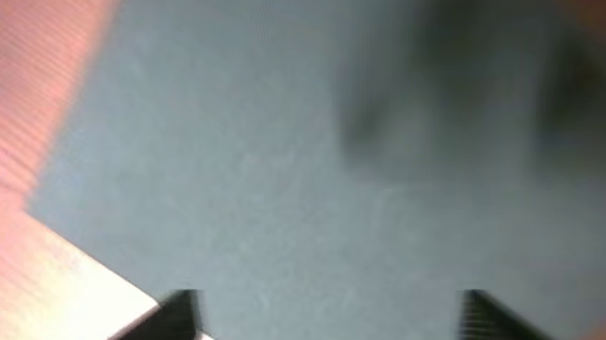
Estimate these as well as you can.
Q1. Report the depth value at the surface at column 415, row 297.
A1. 155 mm.

Q2. what's the real distance the surface at column 155, row 208 to the surface at column 415, row 297
A2. 106 mm.

Q3. checking depth order, the surface at column 323, row 14 or the surface at column 155, row 208 nearer the camera?
A3. The surface at column 323, row 14.

